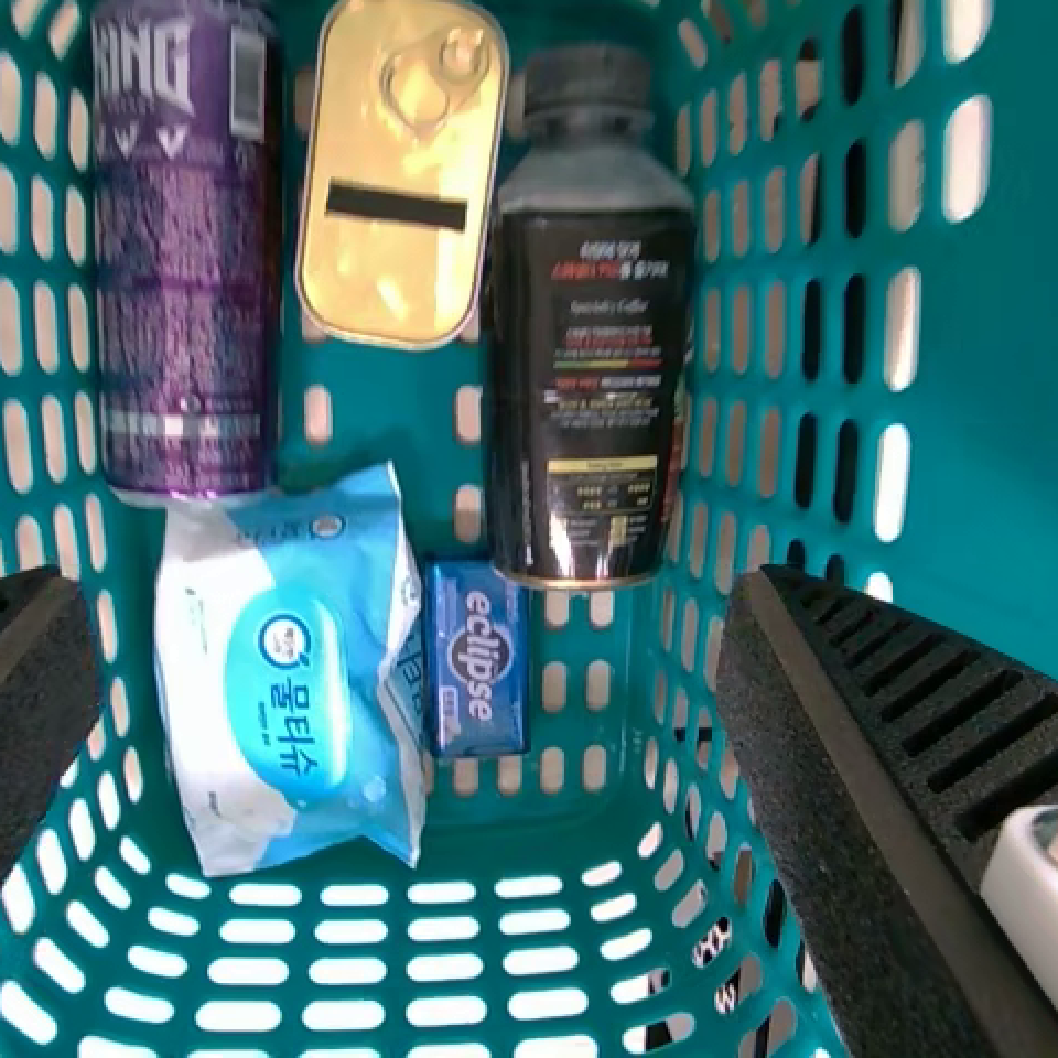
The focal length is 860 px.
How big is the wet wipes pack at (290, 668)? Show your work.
Physical size ≈ 13.7 cm
Opposite edges: (279, 497), (303, 856)
Size in the image = √((303 − 279)² + (856 − 497)²) = 360 px
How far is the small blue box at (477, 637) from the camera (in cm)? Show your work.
Physical size ≈ 7.4 cm
Opposite edges: (477, 563), (477, 754)
Size in the image = 754 − 563 = 191 px
Distance from the camera = focal length × physical size / size in the image = 860 × 7.4 / 191 = 33.3 cm
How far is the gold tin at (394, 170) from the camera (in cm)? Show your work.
Physical size ≈ 5.6 cm
Opposite edges: (309, 161), (493, 182)
Size in the image = √((493 − 309)² + (182 − 161)²) = 185 px
Distance from the camera = focal length × physical size / size in the image = 860 × 5.6 / 185 = 26.0 cm
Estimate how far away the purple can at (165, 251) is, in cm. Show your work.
Physical size ≈ 5.4 cm
Opposite edges: (98, 251), (278, 251)
Size in the image = 278 − 98 = 180 px
Distance from the camera = focal length × physical size / size in the image = 860 × 5.4 / 180 = 25.8 cm
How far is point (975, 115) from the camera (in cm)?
16.2
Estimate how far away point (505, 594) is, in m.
0.315
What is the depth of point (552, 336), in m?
0.256
